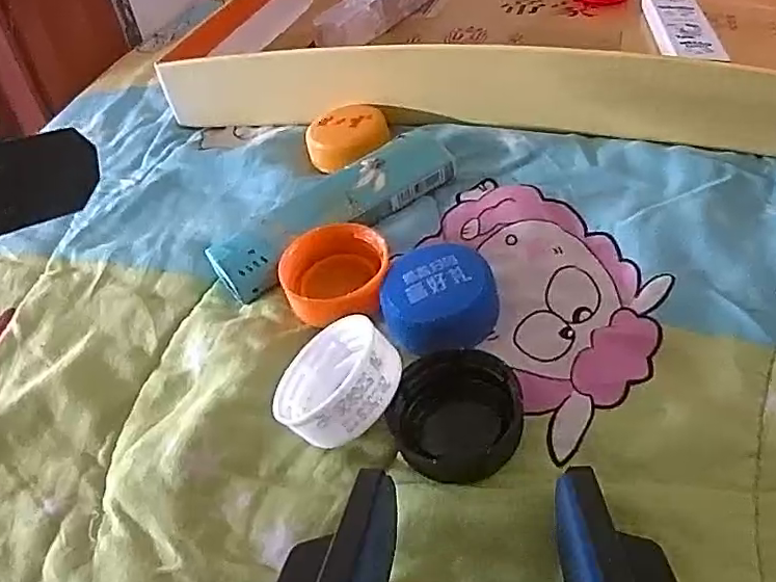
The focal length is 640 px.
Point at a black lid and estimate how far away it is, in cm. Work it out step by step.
Location: (455, 414)
Opposite edges: (386, 416), (523, 416)
Span in pixels = 523 - 386 = 137 px
Real span ≈ 3.0 cm
Depth = focal length · real span / span in pixels = 640 · 3.0 / 137 = 14.0 cm
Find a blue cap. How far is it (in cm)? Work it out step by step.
Location: (437, 301)
Opposite edges: (380, 305), (495, 289)
Span in pixels = √((495 - 380)² + (305 - 289)²) = 116 px
Real span ≈ 2.9 cm
Depth = focal length · real span / span in pixels = 640 · 2.9 / 116 = 16.0 cm
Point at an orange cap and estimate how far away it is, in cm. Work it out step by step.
Location: (340, 137)
Opposite edges: (309, 152), (383, 115)
Span in pixels = √((383 - 309)² + (152 - 115)²) = 83 px
Real span ≈ 2.9 cm
Depth = focal length · real span / span in pixels = 640 · 2.9 / 83 = 22.4 cm
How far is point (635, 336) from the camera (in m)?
0.157
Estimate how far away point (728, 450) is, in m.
0.134
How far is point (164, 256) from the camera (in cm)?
19.5
